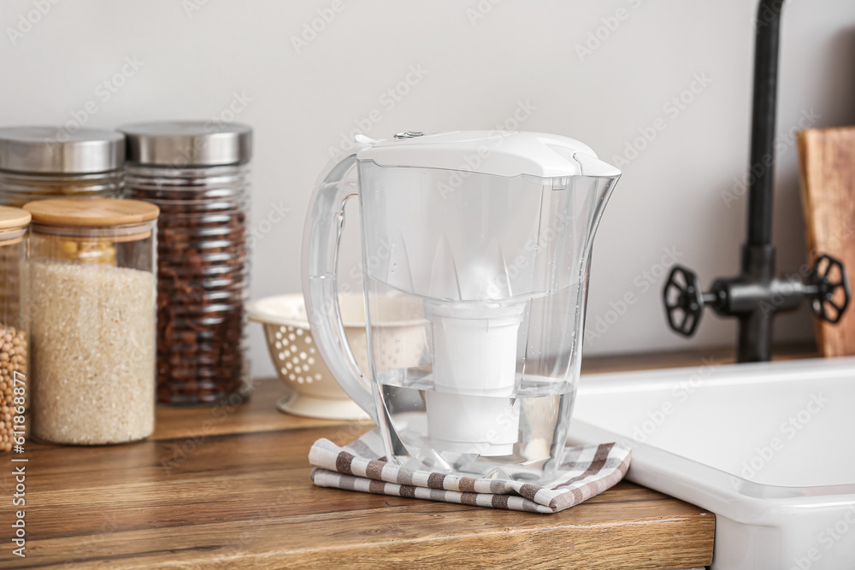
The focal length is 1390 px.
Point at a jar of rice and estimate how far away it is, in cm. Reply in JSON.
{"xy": [92, 320], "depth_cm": 113.4}
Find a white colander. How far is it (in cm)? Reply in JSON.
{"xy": [309, 361], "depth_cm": 123.9}
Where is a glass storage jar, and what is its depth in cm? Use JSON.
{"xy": [196, 252], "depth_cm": 126.0}
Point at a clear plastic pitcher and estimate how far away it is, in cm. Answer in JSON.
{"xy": [462, 290], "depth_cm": 101.1}
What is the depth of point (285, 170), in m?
1.396
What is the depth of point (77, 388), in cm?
113.9
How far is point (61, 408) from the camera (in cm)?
114.3
